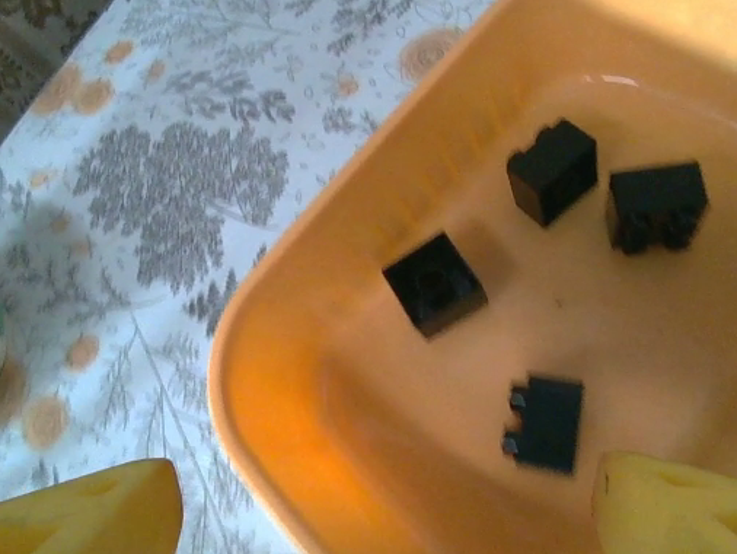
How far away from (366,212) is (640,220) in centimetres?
10.5

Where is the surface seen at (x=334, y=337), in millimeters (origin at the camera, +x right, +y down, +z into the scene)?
(-15, 27, 255)

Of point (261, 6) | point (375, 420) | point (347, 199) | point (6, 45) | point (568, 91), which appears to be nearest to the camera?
point (347, 199)

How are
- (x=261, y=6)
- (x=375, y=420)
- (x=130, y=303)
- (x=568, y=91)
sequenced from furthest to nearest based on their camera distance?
1. (x=261, y=6)
2. (x=130, y=303)
3. (x=568, y=91)
4. (x=375, y=420)

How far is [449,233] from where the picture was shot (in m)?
0.261

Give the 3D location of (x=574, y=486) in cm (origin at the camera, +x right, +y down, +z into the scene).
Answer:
(7.6, 7.7, 20.7)

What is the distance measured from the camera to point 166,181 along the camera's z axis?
33.8 centimetres

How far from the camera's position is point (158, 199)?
33.5 centimetres

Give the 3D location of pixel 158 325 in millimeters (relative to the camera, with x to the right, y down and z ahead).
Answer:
(-110, 26, 300)

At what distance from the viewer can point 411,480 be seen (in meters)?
0.227

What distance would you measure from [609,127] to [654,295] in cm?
8.2

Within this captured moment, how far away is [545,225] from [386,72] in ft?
0.442

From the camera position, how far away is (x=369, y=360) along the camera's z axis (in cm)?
25.2

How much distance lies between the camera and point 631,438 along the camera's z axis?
0.679ft

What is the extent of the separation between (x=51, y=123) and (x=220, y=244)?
0.188 metres

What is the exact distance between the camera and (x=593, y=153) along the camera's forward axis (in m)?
0.225

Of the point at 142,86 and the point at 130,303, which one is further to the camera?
the point at 142,86

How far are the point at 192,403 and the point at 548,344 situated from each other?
0.168 metres

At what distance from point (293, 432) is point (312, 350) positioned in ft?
0.125

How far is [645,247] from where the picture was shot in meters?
0.225

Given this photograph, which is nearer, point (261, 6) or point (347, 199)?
point (347, 199)

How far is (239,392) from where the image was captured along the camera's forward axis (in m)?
0.206

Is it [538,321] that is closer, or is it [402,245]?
[538,321]
